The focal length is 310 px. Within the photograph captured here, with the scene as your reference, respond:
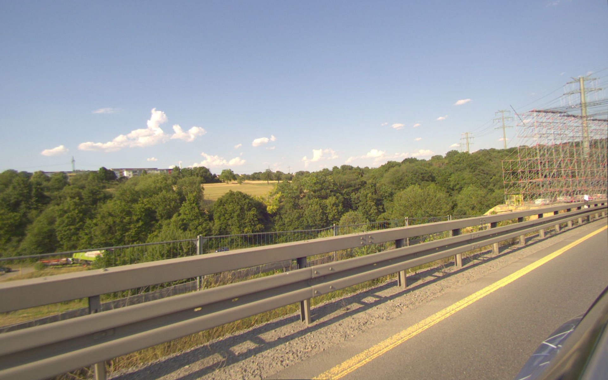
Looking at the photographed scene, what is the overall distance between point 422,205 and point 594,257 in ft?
187

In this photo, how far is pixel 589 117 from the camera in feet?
211

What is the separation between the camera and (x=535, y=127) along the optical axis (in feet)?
196

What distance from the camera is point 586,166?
201 feet

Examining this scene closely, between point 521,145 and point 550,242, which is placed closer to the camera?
point 550,242

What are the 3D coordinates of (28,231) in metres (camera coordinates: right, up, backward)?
(-67.80, -10.88, -78.57)

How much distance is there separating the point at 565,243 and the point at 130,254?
48.8 metres

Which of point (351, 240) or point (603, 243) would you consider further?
point (351, 240)

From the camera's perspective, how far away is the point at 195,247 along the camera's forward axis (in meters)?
45.4

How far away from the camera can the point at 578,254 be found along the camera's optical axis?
6965mm

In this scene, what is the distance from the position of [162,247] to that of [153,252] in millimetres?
1299

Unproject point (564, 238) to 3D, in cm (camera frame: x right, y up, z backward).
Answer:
(773, -146, -920)

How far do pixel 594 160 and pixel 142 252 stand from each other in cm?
10024

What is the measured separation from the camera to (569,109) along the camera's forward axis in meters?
59.0

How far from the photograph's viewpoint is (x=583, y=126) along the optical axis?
6133 centimetres

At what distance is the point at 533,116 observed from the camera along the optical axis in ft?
175

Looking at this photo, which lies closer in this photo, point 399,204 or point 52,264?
point 399,204

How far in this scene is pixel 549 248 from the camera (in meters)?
7.70

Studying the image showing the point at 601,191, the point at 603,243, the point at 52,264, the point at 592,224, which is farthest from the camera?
the point at 52,264

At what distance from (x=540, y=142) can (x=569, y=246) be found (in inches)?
2313

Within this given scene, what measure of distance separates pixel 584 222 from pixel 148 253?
44.2 metres

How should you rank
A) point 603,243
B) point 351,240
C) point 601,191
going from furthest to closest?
point 601,191 > point 351,240 > point 603,243

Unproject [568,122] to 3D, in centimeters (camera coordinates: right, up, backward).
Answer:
(5062, 1157, -5919)
